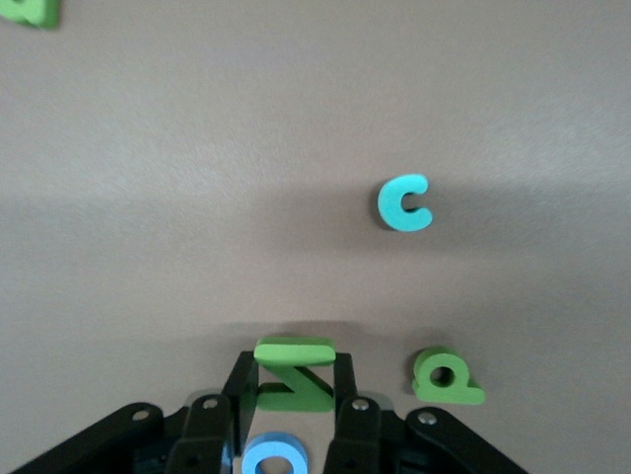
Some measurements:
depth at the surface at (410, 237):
177 millimetres.
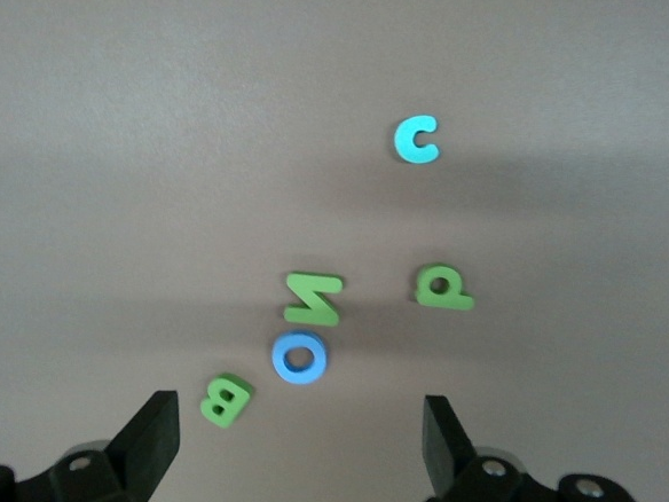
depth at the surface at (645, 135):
242 millimetres.
